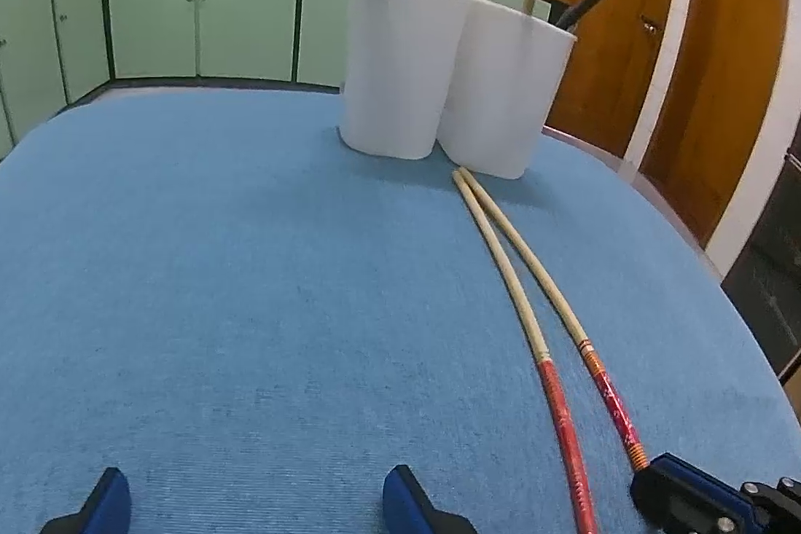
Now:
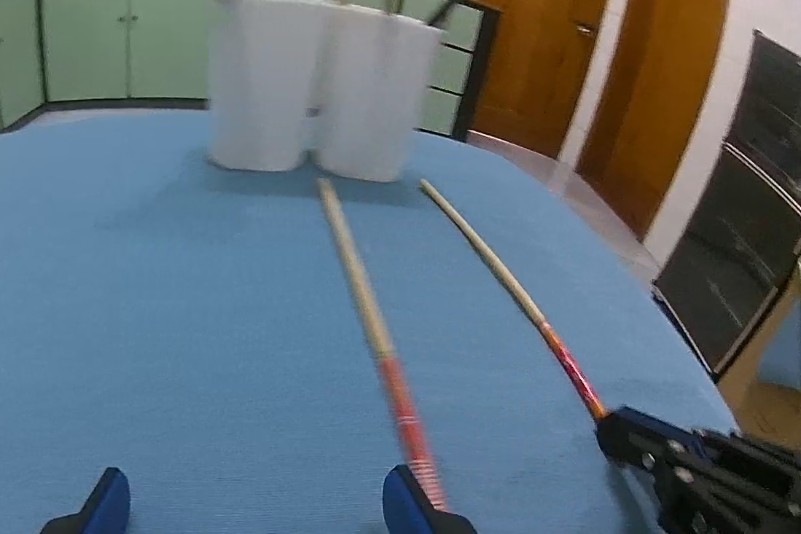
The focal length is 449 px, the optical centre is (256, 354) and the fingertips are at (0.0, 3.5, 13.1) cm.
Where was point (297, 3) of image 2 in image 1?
out of view
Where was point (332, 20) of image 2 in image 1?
[472, 13]
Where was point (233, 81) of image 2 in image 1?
[375, 66]
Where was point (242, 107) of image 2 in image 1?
[382, 93]
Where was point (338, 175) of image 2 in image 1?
[467, 168]
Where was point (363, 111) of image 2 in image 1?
[496, 107]
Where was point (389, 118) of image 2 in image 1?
[521, 115]
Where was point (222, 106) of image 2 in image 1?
[360, 91]
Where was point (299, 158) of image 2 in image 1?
[432, 148]
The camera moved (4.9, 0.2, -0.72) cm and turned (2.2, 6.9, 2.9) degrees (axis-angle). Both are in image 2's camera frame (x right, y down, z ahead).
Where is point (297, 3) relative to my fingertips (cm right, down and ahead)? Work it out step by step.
In image 1: out of view, so can't triangulate
Depth ≈ 19.6 cm
Right of the camera ≈ 2.4 cm
Down from the camera ≈ -20.0 cm
Offset = (right, down, depth) - fingertips = (2.4, -20.0, 19.6) - (0.0, 3.5, 13.1) = (2.4, -23.5, 6.5) cm
Would the fingertips close on that exact spot? no
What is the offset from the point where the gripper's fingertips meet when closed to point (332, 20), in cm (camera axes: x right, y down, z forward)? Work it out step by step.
In image 1: (472, 13)
Lens distortion: too large to triangulate
Depth ≈ 20.8 cm
Right of the camera ≈ 4.5 cm
Down from the camera ≈ -19.8 cm
Offset = (right, down, depth) - fingertips = (4.5, -19.8, 20.8) - (0.0, 3.5, 13.1) = (4.5, -23.3, 7.7) cm
Would the fingertips close on that exact spot? no
